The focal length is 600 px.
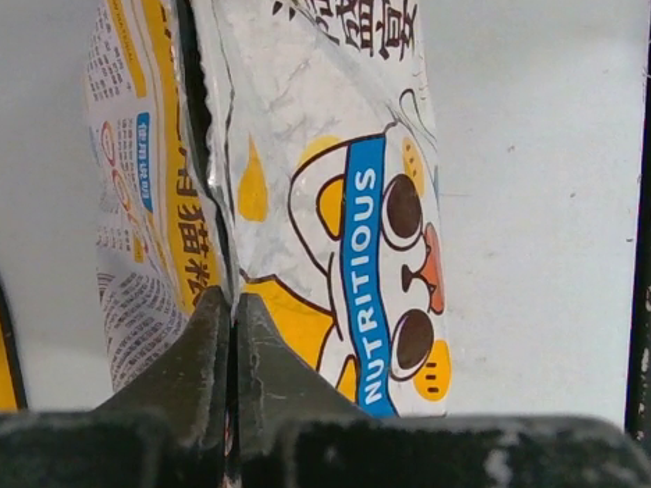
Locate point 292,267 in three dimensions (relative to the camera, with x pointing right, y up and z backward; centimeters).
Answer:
(-1.0, -0.7, -17.6)

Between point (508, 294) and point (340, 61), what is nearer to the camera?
point (340, 61)

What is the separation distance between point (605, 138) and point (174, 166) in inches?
11.17

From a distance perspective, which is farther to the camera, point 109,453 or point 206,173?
point 206,173

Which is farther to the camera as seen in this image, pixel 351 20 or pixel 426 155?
pixel 426 155

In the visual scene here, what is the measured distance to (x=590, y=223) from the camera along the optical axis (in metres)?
0.379

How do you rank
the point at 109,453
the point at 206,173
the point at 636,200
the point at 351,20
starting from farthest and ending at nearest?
1. the point at 636,200
2. the point at 351,20
3. the point at 206,173
4. the point at 109,453

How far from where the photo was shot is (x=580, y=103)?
0.369m

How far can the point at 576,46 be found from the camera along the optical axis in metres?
0.365

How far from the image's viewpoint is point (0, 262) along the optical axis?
0.431 meters

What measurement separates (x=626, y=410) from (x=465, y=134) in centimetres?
19.6

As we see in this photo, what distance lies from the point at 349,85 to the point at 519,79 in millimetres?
210

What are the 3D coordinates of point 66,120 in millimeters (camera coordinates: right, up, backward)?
(-186, 89, -407)

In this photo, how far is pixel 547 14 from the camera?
1.193 feet

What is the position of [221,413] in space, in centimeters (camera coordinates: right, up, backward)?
(-1.3, -2.2, -7.5)

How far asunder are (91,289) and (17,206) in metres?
0.085

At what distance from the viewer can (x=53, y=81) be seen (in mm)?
404

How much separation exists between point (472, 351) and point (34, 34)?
37.2 cm

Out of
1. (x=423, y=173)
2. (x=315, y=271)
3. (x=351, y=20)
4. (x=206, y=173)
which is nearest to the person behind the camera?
(x=206, y=173)

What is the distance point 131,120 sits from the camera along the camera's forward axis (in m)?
0.198

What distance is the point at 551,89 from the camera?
0.370m

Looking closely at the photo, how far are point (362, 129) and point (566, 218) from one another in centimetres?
22.6

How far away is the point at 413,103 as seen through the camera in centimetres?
25.3
